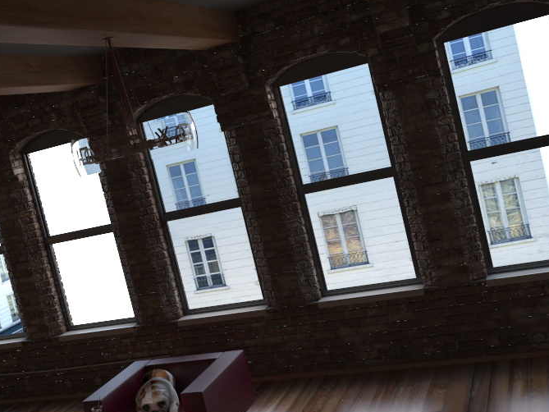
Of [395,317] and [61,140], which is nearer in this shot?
[395,317]

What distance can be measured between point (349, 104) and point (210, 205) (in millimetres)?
1654

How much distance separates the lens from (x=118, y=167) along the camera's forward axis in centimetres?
422

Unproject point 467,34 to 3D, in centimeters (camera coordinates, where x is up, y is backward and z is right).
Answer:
(140, -603, 157)

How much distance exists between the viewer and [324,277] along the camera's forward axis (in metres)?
6.79

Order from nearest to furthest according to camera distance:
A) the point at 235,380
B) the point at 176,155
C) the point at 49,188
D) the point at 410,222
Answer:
the point at 235,380, the point at 410,222, the point at 176,155, the point at 49,188

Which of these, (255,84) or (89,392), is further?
(89,392)

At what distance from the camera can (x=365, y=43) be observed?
6072mm

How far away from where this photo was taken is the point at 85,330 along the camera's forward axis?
768 centimetres

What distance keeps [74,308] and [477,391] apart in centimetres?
424

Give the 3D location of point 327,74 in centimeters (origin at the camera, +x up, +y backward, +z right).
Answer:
(117, -646, 46)

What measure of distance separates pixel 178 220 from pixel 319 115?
1770mm

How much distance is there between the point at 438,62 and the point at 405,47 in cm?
29

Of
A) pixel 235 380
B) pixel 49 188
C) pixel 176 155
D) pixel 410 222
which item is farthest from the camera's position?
pixel 49 188

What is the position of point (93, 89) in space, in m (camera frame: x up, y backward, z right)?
(1.11, -6.77, -1.72)

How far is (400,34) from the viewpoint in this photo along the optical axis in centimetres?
584

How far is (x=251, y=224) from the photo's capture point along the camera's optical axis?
22.3 feet

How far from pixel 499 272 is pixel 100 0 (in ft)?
13.0

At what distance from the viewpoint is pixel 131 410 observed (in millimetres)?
5938

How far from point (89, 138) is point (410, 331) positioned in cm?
350

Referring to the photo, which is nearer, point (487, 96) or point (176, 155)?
point (487, 96)

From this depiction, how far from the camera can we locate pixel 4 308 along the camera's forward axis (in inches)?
318

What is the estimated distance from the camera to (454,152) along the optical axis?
241 inches
